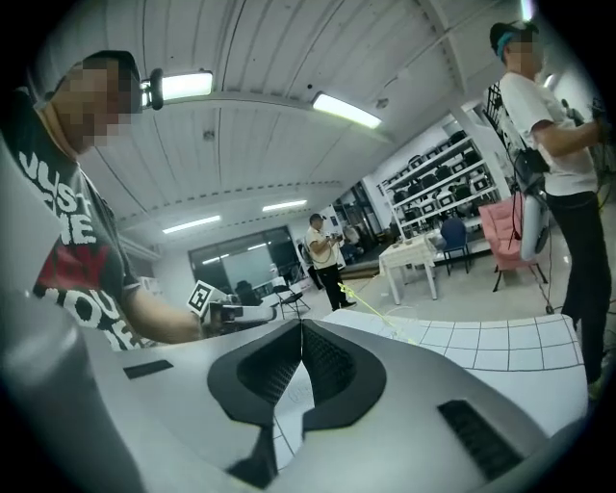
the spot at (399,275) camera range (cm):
276
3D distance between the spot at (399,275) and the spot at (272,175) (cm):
339
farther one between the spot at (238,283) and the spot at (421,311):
spot at (238,283)
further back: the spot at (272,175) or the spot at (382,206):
spot at (382,206)
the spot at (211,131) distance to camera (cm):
132
